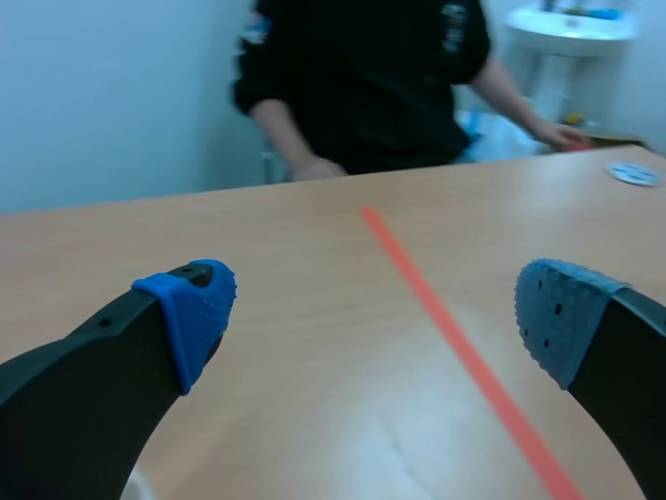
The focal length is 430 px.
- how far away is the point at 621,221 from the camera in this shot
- approx. 581 mm
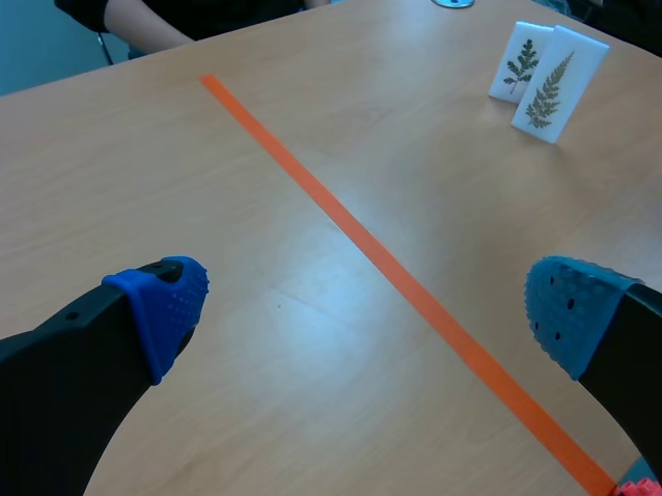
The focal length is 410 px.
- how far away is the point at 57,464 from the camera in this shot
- approx. 67 mm
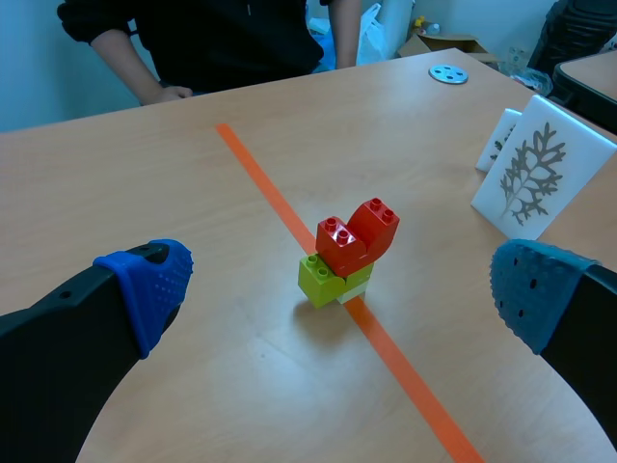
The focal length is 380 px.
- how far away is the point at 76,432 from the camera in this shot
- approx. 73 mm
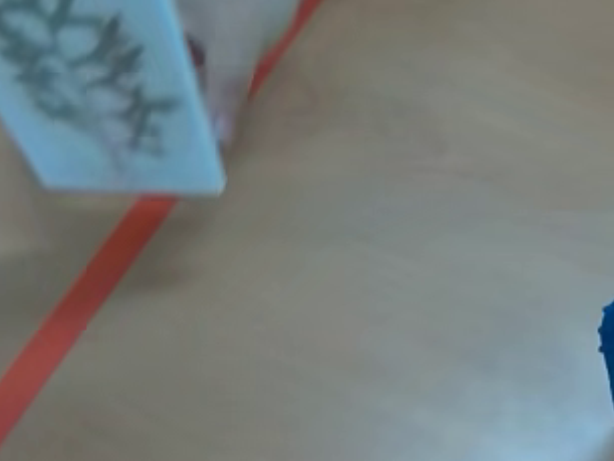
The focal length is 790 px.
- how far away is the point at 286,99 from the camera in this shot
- approx. 476 mm
